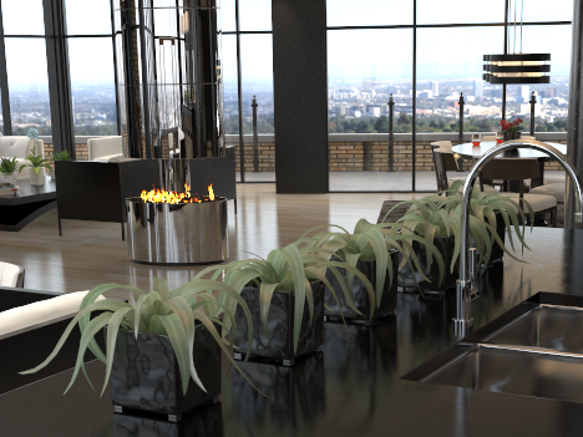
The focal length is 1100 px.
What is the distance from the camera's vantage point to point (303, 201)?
44.1 ft

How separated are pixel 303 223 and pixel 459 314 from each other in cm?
912

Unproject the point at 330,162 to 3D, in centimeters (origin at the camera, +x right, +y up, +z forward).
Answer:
(50, 70, 1416)

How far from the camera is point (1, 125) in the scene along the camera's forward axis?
14.8m

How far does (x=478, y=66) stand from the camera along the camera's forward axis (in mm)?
13734

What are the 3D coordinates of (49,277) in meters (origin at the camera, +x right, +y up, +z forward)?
(-1.95, -0.48, 8.88)

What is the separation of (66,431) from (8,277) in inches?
155

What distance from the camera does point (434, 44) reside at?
45.2ft

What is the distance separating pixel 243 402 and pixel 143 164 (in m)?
9.07

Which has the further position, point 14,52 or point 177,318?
point 14,52

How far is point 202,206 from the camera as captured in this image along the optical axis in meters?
9.16

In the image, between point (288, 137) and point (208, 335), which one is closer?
point (208, 335)

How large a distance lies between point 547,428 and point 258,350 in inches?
26.4

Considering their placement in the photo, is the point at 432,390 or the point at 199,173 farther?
the point at 199,173

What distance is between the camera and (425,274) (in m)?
2.84

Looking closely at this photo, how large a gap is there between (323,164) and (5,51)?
176 inches

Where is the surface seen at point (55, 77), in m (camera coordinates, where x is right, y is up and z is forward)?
(-3.27, 1.92, 15.59)

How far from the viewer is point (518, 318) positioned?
2.69 m

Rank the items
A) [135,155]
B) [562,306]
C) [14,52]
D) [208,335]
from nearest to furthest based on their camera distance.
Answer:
1. [208,335]
2. [562,306]
3. [135,155]
4. [14,52]

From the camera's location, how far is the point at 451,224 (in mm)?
2797

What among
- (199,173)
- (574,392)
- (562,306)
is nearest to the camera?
(574,392)

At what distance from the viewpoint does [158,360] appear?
1844 millimetres

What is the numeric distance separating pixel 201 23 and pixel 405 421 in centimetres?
747
